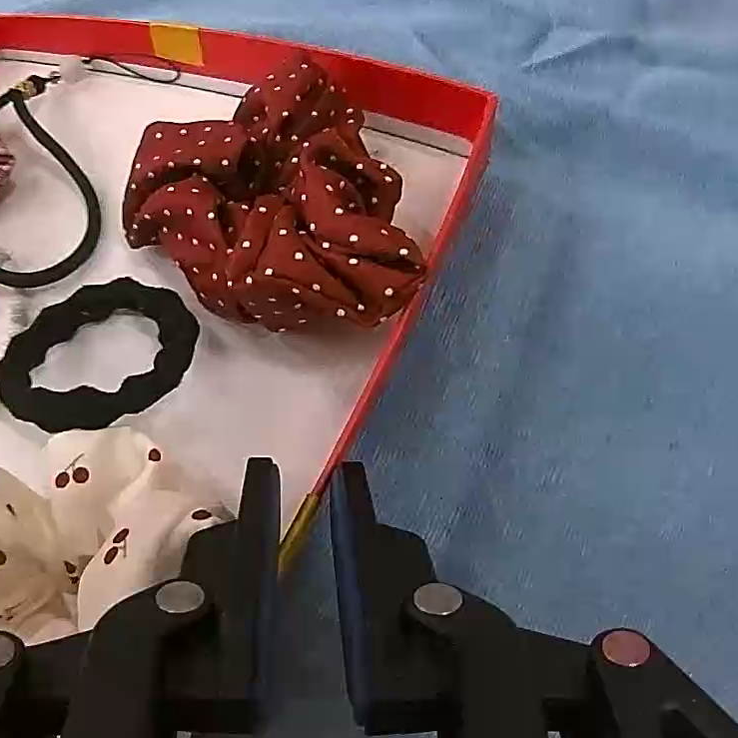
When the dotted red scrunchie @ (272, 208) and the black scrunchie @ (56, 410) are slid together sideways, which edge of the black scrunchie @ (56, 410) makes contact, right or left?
Right
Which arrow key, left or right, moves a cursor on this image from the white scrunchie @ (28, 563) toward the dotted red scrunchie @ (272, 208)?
Right
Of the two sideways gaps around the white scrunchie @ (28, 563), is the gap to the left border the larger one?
No
